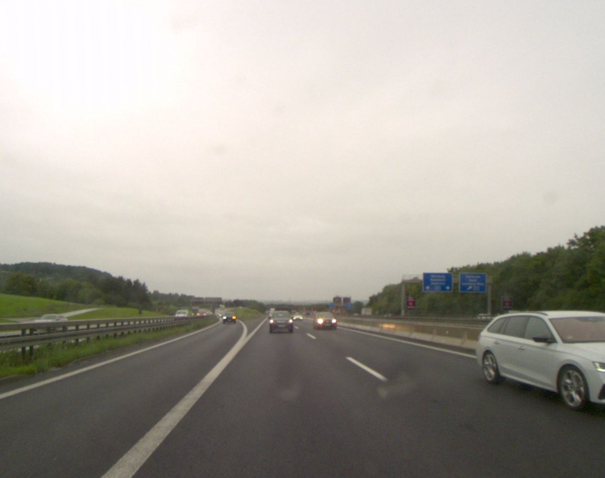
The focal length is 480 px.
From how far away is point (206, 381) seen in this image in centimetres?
1108

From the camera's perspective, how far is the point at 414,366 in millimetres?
13499

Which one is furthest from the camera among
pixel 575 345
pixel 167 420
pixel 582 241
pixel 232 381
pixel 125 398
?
pixel 582 241

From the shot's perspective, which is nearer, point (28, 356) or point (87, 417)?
point (87, 417)

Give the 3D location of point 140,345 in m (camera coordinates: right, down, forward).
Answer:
(-8.29, 5.37, 23.27)

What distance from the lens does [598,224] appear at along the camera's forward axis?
78.5 meters

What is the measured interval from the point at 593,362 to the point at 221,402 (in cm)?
626

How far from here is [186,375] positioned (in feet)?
39.7

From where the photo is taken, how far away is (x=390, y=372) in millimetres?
12199

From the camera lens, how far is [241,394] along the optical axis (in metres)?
9.22

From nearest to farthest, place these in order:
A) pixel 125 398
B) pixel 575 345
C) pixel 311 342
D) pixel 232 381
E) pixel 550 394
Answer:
pixel 550 394 → pixel 575 345 → pixel 125 398 → pixel 232 381 → pixel 311 342

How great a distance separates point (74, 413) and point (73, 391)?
2738mm

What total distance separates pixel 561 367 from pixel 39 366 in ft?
43.8

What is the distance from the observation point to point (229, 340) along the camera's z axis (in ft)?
87.1

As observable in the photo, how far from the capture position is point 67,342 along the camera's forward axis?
16715 millimetres

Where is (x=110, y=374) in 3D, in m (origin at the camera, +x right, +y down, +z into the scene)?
(-5.38, 3.76, 12.61)

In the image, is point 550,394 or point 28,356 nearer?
point 550,394

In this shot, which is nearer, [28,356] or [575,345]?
[575,345]

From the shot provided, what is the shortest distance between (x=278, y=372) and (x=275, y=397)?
3601 mm

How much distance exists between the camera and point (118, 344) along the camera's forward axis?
2001 centimetres

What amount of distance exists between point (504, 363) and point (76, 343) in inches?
622

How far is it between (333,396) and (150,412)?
347 centimetres

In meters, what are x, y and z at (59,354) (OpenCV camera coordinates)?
(-8.48, 3.97, 15.71)
